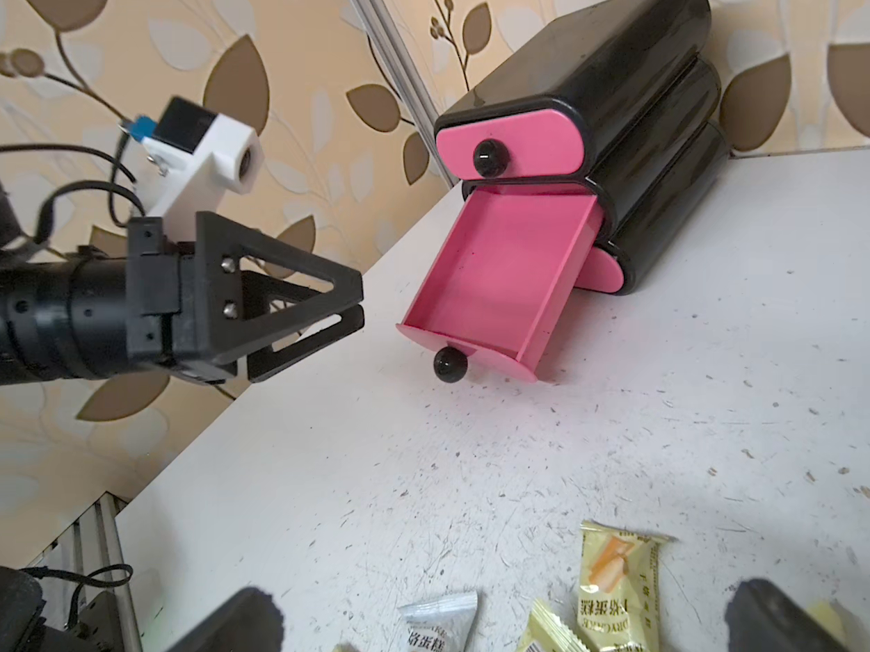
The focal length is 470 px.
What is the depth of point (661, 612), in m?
0.260
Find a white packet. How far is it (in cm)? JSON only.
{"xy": [439, 620], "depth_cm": 31.1}
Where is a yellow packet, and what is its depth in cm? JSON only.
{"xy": [619, 556], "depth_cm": 26.8}
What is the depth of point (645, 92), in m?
0.389
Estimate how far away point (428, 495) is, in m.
0.388
